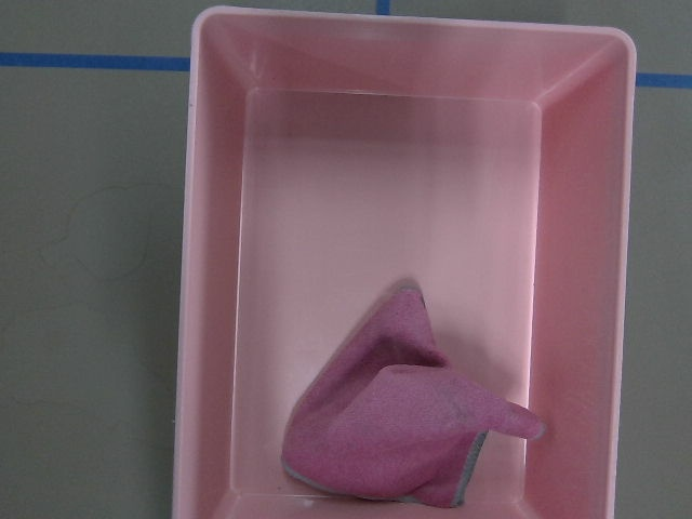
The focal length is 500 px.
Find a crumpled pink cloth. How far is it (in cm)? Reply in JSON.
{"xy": [400, 433], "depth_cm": 32.2}
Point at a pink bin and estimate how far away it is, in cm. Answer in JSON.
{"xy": [210, 271], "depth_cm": 30.9}
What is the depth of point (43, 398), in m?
0.375
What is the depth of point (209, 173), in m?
0.299
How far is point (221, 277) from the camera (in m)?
0.332
